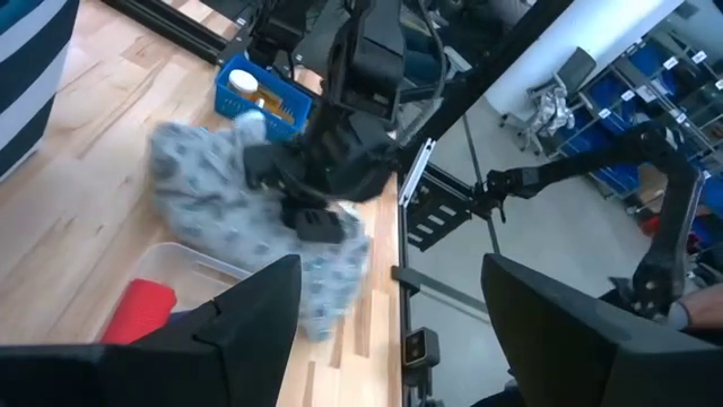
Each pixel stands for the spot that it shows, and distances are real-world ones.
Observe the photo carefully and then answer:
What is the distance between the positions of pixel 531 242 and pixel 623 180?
11.408 ft

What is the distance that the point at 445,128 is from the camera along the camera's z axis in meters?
0.762

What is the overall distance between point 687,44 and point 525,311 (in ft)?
21.238

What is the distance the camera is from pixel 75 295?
0.350 metres

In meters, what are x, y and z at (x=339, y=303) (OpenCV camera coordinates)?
(-0.031, 0.122, 0.464)

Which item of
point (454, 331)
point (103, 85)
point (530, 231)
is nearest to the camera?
point (103, 85)

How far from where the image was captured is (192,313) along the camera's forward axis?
68 millimetres

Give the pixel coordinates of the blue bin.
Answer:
(262,96)

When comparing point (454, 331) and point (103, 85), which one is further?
point (454, 331)

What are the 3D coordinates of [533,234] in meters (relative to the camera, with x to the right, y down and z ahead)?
(1.559, 0.250, 3.343)

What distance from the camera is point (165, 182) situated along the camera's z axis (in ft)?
1.349

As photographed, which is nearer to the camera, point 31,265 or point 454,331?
point 31,265

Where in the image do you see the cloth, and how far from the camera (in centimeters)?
(215, 198), 41.3 centimeters

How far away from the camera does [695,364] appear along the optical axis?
0.047 m

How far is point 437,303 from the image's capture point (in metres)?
1.962

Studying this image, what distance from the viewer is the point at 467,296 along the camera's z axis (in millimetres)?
2148

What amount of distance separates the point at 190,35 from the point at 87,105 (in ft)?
0.881

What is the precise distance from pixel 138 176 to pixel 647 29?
584.3cm

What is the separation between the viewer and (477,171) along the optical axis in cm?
347.8
